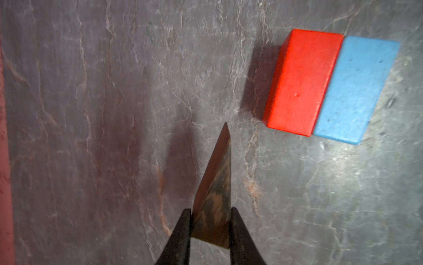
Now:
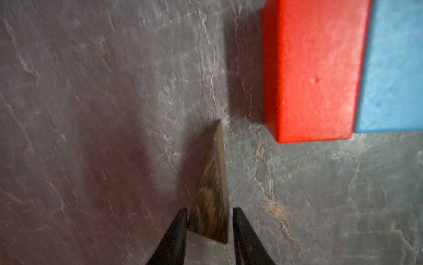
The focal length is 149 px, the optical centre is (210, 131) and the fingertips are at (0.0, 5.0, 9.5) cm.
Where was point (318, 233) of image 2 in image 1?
[277, 215]
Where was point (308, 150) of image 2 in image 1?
[286, 148]
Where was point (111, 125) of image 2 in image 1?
[153, 87]
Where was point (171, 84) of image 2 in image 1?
[207, 73]
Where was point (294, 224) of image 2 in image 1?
[262, 202]
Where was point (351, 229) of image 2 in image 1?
[301, 218]
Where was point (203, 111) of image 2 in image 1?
[222, 98]
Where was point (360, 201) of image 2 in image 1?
[312, 197]
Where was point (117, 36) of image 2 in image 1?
[182, 29]
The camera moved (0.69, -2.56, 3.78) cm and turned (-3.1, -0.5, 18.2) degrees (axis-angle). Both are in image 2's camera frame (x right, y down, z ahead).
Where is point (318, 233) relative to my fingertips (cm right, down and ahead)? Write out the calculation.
Match in image 1: (277, 215)
Lens distortion: small
Without the rotation = (277, 215) rotated by (3.1, 0.5, -18.2) degrees = (298, 181)
Parallax in y = 181 - 233 = -52 px
Pixels from centre = 181 - 131 = 50 px
Depth = (focal length * move down - pixels from centre * move ahead) / parallax = (149 * (-2.56) - 50 * 3.78) / (-52) = (-381.44 - 189) / (-52) = -570.44 / (-52) = 11.0 cm
Right of the camera ~ 8.0 cm
Down from the camera ~ 7.1 cm
From the fingertips = (right, down, depth) - fingertips = (8.0, 7.1, 11.0) - (0.0, 5.0, 9.5) = (8.0, 2.1, 1.5) cm
Would closing now pinch that exact spot? no
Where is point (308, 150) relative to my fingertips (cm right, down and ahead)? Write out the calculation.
Match in image 1: (286, 148)
Lens distortion: small
Without the rotation = (286, 148) rotated by (3.1, 0.5, -18.2) degrees = (288, 115)
Parallax in y = 115 - 150 = -35 px
Pixels from centre = 115 - 131 = -16 px
Depth = (focal length * move down - pixels from centre * move ahead) / parallax = (149 * (-2.56) - (-16) * 3.78) / (-35) = (-381.44 - (-60.48)) / (-35) = -320.96 / (-35) = 9.2 cm
Right of the camera = (x - centre x) * depth / focal length = (308 - 210) * 9.2 / 149 = 6.1 cm
Down from the camera = (y - centre y) * depth / focal length = (150 - 131) * 9.2 / 149 = 1.2 cm
From the fingertips = (right, down, depth) - fingertips = (6.1, 1.2, 9.2) - (0.0, 5.0, 9.5) = (6.1, -3.8, -0.3) cm
Would closing now pinch that exact spot? no
